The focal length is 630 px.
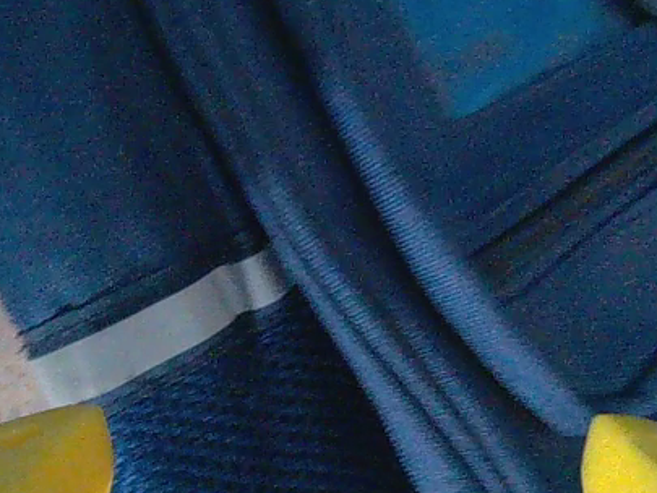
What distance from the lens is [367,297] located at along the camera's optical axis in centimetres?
11.2

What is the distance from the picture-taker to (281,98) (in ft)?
0.360

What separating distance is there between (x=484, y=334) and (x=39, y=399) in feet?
0.312

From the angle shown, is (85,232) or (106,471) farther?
(85,232)

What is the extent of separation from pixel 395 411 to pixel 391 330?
0.016 m

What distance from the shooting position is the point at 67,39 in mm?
115

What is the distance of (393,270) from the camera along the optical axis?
0.377ft

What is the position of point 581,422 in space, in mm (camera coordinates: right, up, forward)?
(49, -34, 122)

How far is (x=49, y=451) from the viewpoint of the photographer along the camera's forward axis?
0.079 metres

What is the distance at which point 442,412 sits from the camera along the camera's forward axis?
0.381ft

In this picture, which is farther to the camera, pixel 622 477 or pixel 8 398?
pixel 8 398

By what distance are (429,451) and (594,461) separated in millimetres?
35

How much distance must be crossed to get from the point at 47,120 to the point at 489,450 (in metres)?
0.102

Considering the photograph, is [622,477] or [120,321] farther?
[120,321]

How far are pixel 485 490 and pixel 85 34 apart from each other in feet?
0.374

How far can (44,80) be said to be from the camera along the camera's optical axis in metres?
0.115

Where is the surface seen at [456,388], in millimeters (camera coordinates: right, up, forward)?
(23, -26, 116)

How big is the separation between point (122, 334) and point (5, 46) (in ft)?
0.189

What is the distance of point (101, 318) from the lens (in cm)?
11.8

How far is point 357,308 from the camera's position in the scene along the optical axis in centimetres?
11.2

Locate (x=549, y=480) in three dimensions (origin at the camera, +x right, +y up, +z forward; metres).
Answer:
(0.042, -0.044, 0.121)
